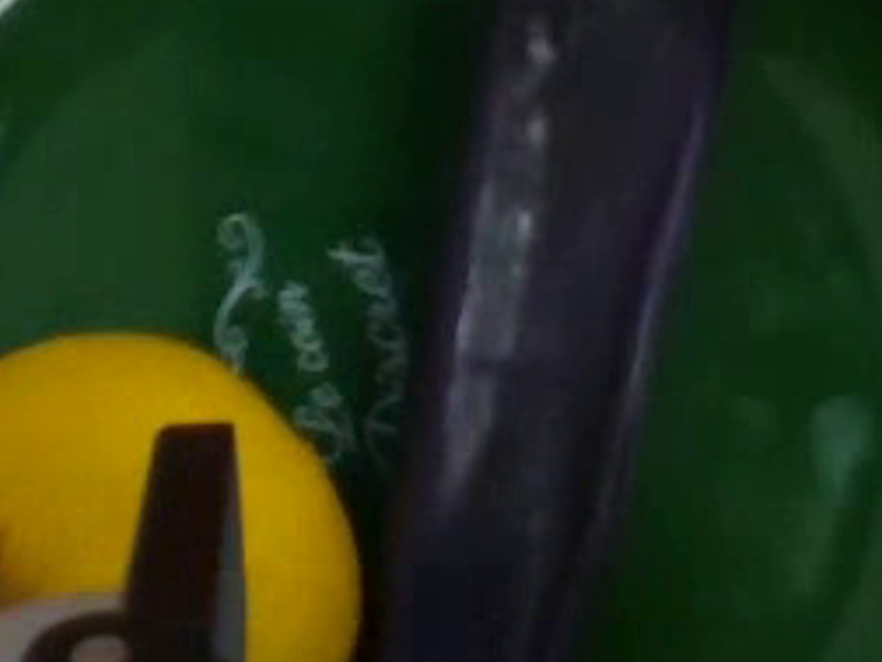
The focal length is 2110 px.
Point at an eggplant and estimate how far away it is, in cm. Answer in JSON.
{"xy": [565, 295], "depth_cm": 31.3}
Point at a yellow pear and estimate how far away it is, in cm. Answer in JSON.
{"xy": [64, 488], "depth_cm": 27.5}
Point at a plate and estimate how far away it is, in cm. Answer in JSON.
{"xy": [113, 85], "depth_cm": 34.6}
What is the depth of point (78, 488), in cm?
27.5
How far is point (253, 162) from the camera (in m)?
0.346
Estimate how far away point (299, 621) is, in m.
0.293
